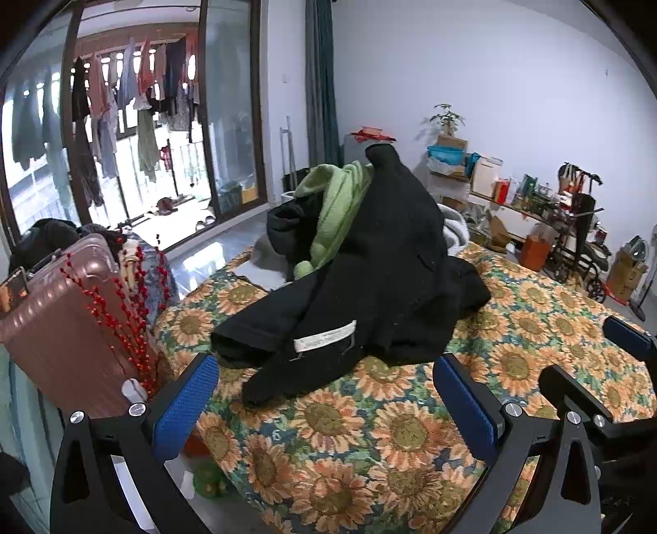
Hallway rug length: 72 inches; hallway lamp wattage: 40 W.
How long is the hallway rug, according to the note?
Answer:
The hallway rug is 72 inches long.
i need the depth for the green garment near (337, 205)
Answer:
approx. 32.2 centimeters
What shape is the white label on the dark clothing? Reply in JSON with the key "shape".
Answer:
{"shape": "rectangular strip"}
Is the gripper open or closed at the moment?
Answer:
The gripper is open.
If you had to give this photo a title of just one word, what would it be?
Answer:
Laundry
